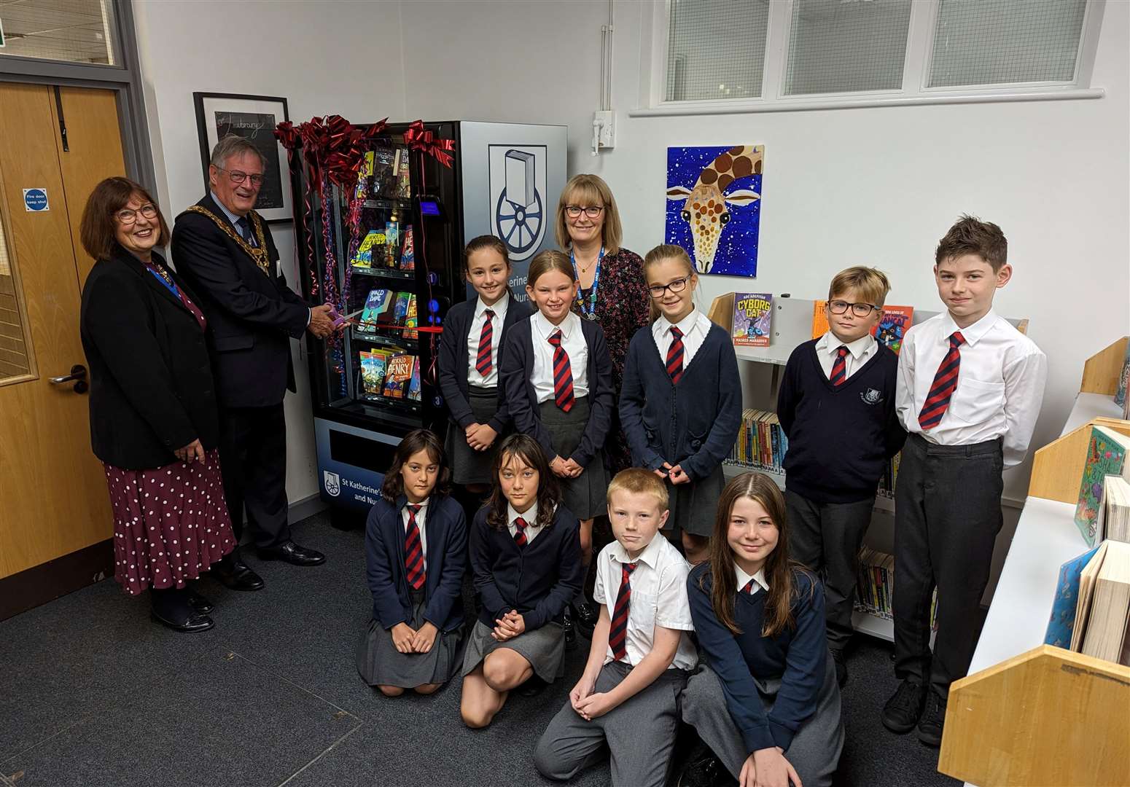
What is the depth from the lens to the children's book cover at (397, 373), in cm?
353.9
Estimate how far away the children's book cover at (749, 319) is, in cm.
307.6
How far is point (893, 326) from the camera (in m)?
2.740
